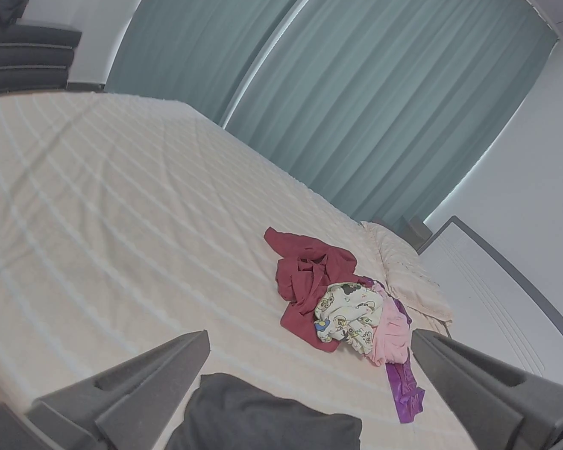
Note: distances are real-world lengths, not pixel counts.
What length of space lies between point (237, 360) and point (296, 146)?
1539 millimetres

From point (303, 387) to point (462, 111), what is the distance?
1923 millimetres

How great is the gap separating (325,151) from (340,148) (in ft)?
0.373

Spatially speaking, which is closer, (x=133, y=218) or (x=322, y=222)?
(x=133, y=218)

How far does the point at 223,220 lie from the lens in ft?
2.124

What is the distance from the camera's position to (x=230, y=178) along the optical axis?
34.67 inches

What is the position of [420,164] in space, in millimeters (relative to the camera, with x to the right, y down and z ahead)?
(1044, -468, 1456)

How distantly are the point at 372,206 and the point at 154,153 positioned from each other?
60.20 inches

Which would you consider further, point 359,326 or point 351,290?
point 351,290

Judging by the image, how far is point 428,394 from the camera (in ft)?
1.539

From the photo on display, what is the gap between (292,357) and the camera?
0.409 m

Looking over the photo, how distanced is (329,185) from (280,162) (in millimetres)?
420

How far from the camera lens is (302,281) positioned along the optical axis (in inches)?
20.78

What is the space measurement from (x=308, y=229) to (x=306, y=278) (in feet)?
1.276

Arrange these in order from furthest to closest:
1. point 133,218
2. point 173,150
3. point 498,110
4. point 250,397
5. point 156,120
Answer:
1. point 498,110
2. point 156,120
3. point 173,150
4. point 133,218
5. point 250,397

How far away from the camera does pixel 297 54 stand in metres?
1.353

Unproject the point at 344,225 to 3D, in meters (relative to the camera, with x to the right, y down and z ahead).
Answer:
(0.347, 0.001, 1.191)

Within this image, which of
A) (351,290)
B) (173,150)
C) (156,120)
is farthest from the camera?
(156,120)

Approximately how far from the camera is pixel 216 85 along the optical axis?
1574mm

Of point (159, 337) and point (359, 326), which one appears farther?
point (359, 326)

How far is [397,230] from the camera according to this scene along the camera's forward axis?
167.8 centimetres

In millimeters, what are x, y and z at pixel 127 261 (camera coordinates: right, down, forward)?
(-294, 68, 377)

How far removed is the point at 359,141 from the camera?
150.4 centimetres
